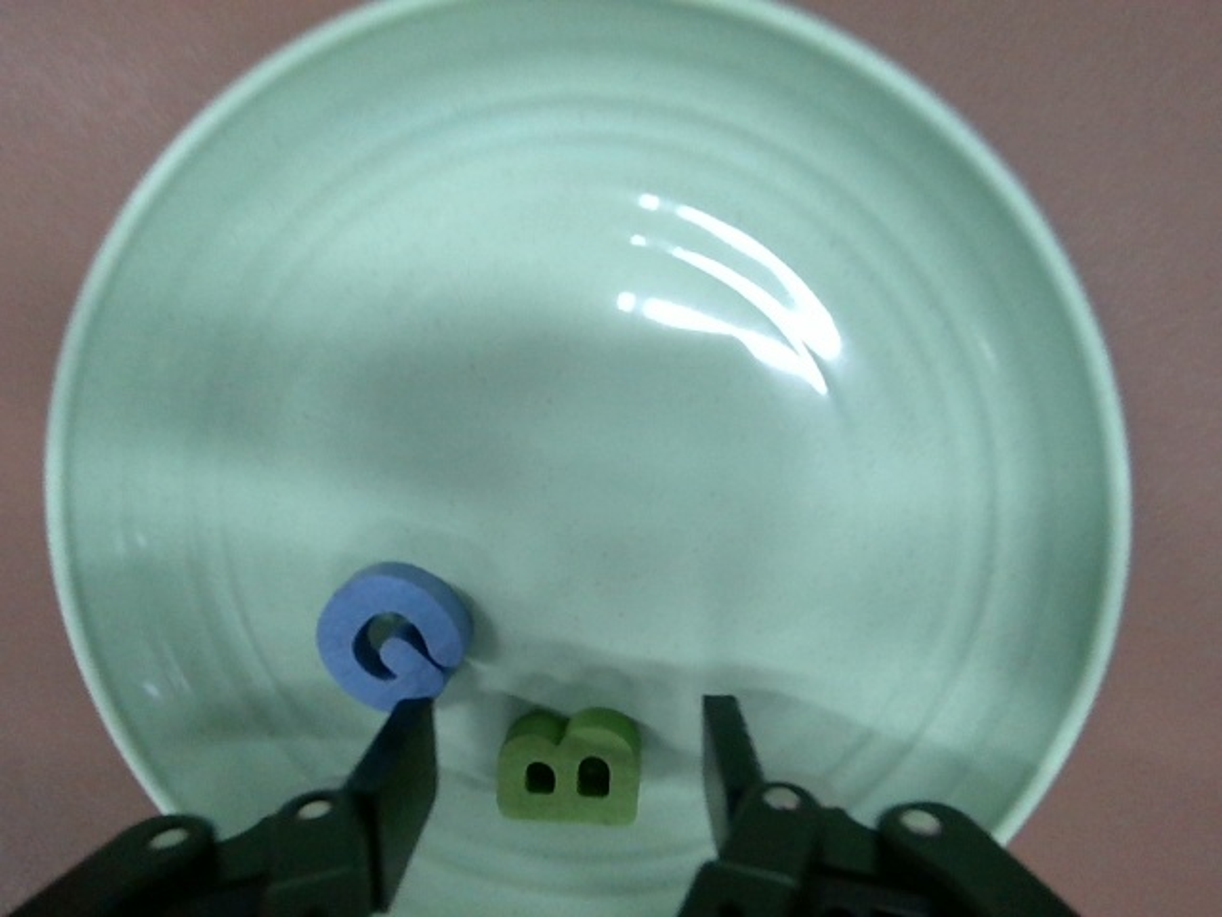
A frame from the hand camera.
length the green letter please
About 0.030 meters.
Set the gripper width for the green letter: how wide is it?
About 0.021 meters.
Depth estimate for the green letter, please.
About 0.153 meters.
